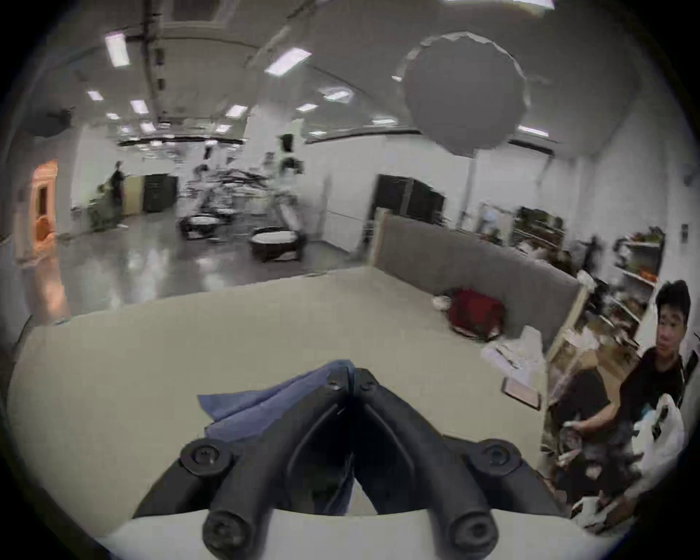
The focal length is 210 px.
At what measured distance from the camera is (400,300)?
91.3 cm

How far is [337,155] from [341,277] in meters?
2.47

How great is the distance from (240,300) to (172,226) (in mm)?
3138

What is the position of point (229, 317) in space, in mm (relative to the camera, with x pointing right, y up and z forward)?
(-401, -122, 610)

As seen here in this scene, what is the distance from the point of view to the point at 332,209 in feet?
9.75

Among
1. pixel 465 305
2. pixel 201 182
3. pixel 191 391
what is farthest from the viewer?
pixel 201 182

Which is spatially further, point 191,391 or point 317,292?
point 317,292

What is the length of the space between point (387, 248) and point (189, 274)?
2.04 m

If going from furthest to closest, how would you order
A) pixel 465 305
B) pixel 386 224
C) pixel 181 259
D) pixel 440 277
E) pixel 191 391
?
pixel 181 259 → pixel 386 224 → pixel 440 277 → pixel 465 305 → pixel 191 391

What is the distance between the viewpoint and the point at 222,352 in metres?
0.46

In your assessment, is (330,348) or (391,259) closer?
(330,348)

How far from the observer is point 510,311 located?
716mm

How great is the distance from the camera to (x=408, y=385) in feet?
1.54

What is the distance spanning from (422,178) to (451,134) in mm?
5495

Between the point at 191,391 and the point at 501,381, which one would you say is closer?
the point at 191,391

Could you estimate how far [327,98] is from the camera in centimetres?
609.3

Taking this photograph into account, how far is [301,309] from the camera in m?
0.73

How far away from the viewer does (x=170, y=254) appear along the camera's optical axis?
217.2 cm

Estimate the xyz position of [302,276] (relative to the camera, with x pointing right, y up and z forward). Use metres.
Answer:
(-0.240, 0.021, 1.011)

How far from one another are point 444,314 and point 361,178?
2224mm

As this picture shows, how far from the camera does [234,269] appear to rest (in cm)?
205.3

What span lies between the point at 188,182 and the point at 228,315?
3.16m

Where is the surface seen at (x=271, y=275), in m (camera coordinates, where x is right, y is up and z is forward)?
(-0.824, 0.056, 2.068)
